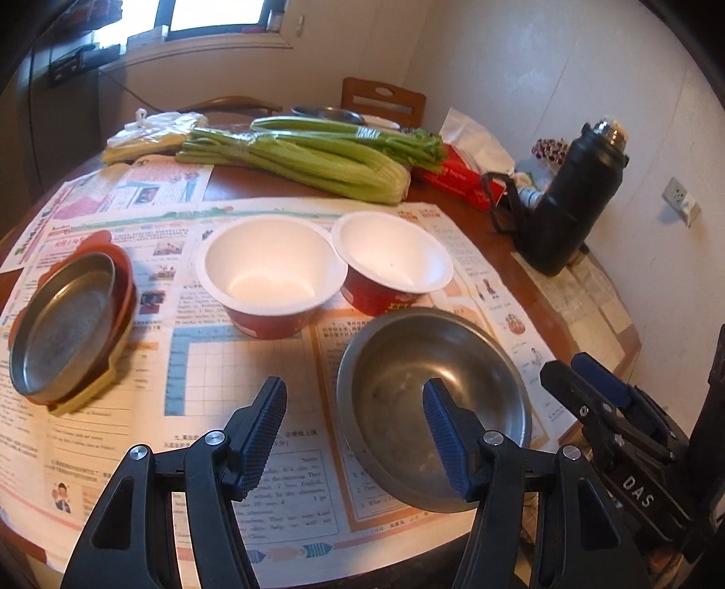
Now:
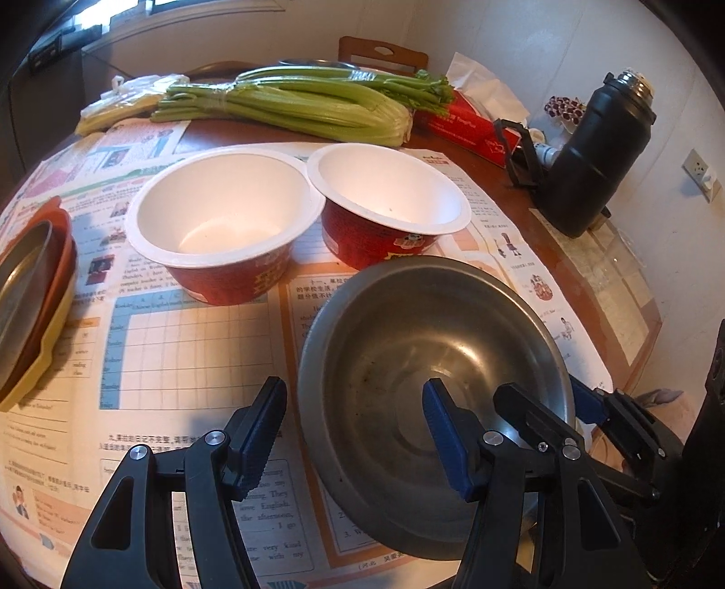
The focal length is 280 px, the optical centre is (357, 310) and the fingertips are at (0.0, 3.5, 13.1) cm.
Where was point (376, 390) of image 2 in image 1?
[382, 402]
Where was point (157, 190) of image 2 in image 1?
[215, 246]
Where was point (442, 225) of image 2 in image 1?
[431, 284]
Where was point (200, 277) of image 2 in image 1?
[259, 320]
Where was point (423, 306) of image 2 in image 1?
[416, 343]
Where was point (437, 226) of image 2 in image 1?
[427, 285]
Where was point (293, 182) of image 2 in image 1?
[321, 249]
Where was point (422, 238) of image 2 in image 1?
[416, 295]
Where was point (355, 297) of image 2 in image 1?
[369, 339]
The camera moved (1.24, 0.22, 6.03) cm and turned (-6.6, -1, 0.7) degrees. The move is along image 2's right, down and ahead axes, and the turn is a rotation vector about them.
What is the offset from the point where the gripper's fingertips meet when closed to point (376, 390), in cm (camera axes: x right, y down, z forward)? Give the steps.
In image 1: (382, 402)
Lens distortion: too large to triangulate
Depth by eye ≈ 14.0 cm
Right of the camera = (x − centre x) × depth / focal length = (376 − 357) × 14.0 / 280 = 0.9 cm
Down from the camera = (y − centre y) × depth / focal length = (390 − 310) × 14.0 / 280 = 4.0 cm
Offset = (right, down, depth) − fingertips = (0.9, 4.0, 14.0) − (0.0, 3.5, 13.1) = (0.9, 0.5, 0.9) cm
Is that point where the fingertips would close? maybe
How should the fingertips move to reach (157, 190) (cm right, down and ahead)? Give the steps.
In image 1: (215, 246)
Lens distortion: too large to triangulate
Depth by eye ≈ 11.9 cm
Right of the camera ≈ -11.4 cm
Down from the camera ≈ -6.8 cm
Offset = (right, down, depth) − fingertips = (-11.4, -6.8, 11.9) − (0.0, 3.5, 13.1) = (-11.4, -10.3, -1.2) cm
Is that point where the fingertips would close? no
